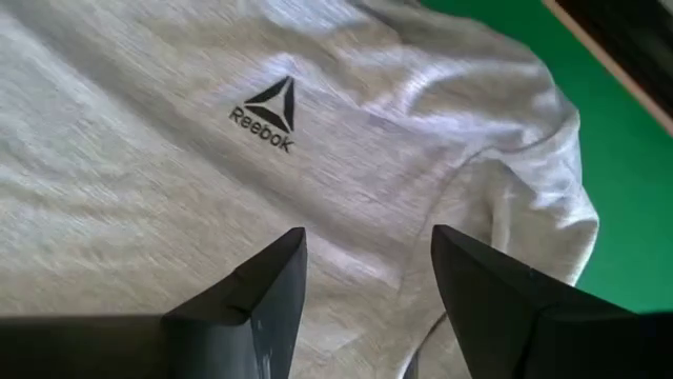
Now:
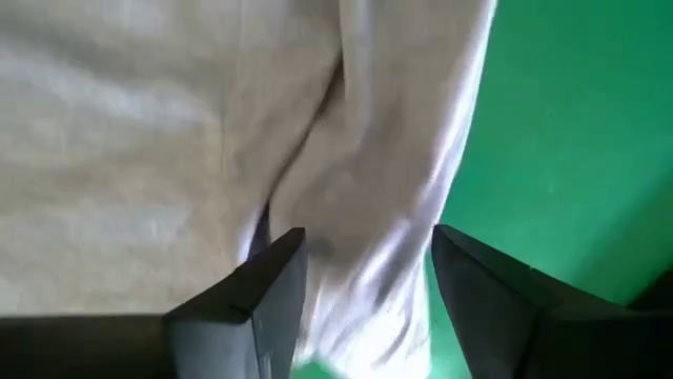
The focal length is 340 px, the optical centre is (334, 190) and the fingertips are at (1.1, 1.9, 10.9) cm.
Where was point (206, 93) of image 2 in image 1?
[397, 266]
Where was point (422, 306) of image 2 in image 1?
out of view
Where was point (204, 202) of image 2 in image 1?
[373, 332]
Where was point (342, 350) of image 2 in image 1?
out of view
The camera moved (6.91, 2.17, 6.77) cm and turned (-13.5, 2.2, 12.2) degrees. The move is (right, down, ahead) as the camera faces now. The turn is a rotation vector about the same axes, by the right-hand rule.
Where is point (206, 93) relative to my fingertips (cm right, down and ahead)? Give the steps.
Match in image 1: (397, 266)
Lens distortion: small
Without the rotation = (397, 266) rotated by (13.5, -2.2, -12.2) degrees = (388, 172)
Parallax in x = 388 - 206 = 182 px
Pixels from centre = 388 - 334 = 54 px
Depth = (focal length * move right - pixels from centre * move ahead) / parallax = (340 * 6.91 - 54 * 6.77) / 182 = (2349.4 - 365.58) / 182 = 1983.82 / 182 = 10.9 cm
Right of the camera = (x - centre x) * depth / focal length = (206 - 334) * 10.9 / 340 = -4.1 cm
Down from the camera = (y - centre y) * depth / focal length = (93 - 190) * 10.9 / 340 = -3.1 cm
Offset = (right, down, depth) - fingertips = (-4.1, -3.1, 10.9) - (1.1, 1.9, 10.9) = (-5.2, -5.0, 0.0) cm
Between the fingers? no
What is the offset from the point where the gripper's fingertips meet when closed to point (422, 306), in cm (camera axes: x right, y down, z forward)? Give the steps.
Match in image 1: out of view, so can't triangulate
Depth by eye ~ 13.2 cm
Right of the camera = (x - centre x) * depth / focal length = (422 - 334) * 13.2 / 340 = 3.4 cm
Down from the camera = (y - centre y) * depth / focal length = (306 - 190) * 13.2 / 340 = 4.5 cm
Offset = (right, down, depth) - fingertips = (3.4, 4.5, 13.2) - (1.1, 1.9, 10.9) = (2.3, 2.6, 2.3) cm
Between the fingers? no
